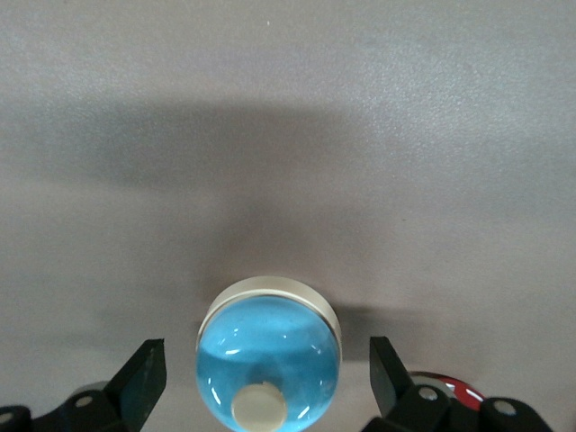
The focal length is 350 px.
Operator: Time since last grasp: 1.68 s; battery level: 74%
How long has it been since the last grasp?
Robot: 1.68 s
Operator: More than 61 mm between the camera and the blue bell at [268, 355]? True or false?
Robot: True
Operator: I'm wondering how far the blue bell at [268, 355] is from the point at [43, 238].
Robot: Approx. 114 mm
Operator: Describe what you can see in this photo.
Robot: A shiny blue object with a cream rim and a cream knob is near the bottom of the view, on a plain grey surface. Black gripper parts show at the lower left and lower right, and a bit of something red is partly hidden at the right. Soft shadows fall across the surface.
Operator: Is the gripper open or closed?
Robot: The gripper is open.
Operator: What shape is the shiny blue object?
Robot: It is round and looks like a dome.
